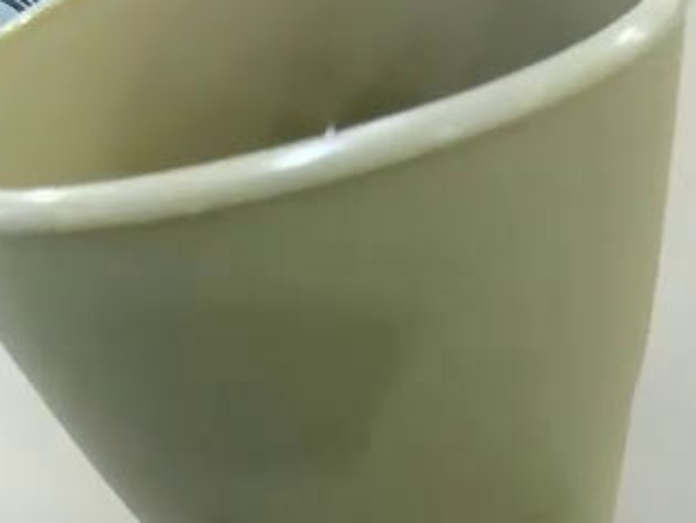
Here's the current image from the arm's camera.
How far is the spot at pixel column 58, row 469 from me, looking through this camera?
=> 0.257 m
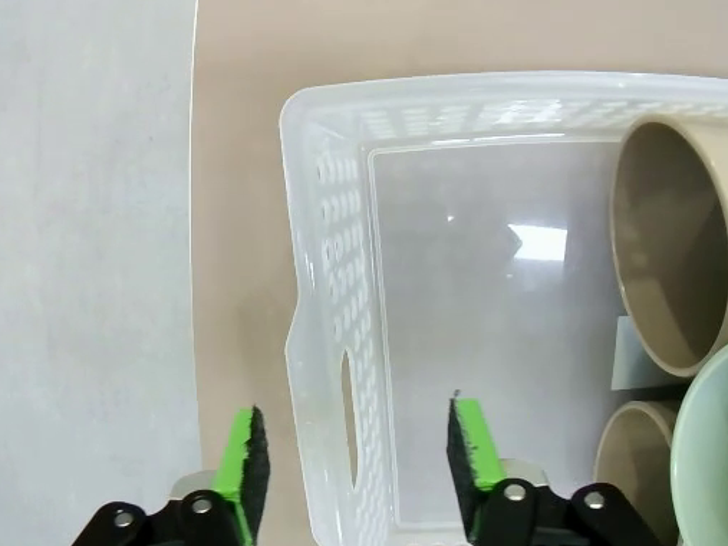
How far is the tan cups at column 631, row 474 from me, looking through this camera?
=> 0.194 m
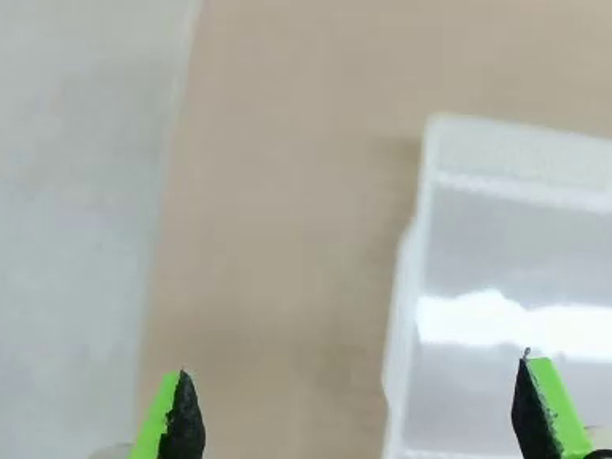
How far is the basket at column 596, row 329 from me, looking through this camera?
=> 0.347 m
